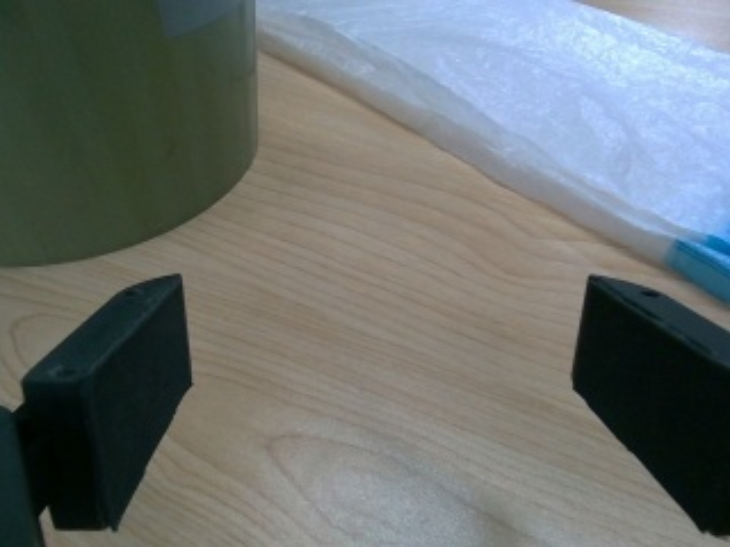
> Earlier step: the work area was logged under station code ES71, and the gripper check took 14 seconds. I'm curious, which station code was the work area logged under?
The work area was logged under station code ES71.
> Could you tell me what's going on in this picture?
Two dark gripper fingers are held open above a wood-grain surface, with a rounded olive-green object at the upper left and a clear plastic bag with a blue part at the upper right.
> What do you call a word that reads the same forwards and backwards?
It's called a palindrome.
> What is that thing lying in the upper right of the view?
It's a clear plastic bag with a blue part at its edge.
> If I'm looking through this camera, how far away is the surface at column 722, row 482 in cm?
Somewhere near 7.0 cm.
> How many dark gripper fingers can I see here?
Two fingers.
